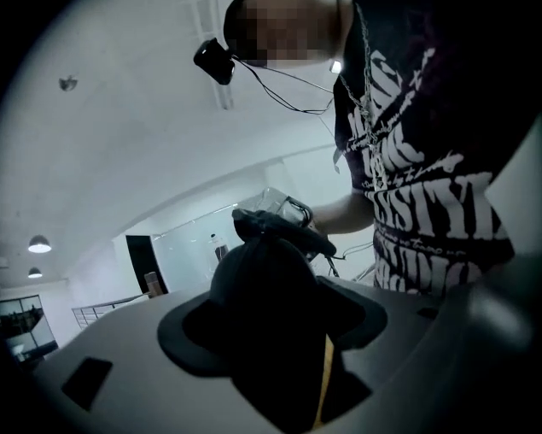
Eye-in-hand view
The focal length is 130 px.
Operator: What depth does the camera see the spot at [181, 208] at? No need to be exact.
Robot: Approx. 11 ft
